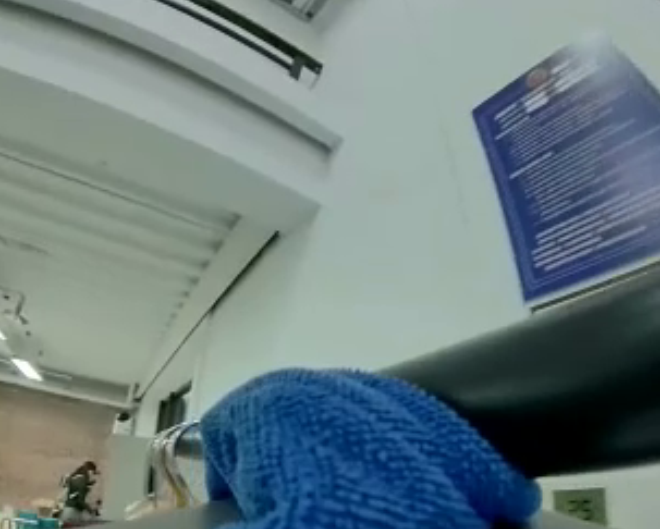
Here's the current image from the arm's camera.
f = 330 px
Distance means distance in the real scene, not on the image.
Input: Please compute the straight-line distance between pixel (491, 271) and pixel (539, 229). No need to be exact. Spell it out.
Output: Ninety-seven millimetres.
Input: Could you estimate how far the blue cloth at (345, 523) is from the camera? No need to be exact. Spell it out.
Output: Forty-nine millimetres.
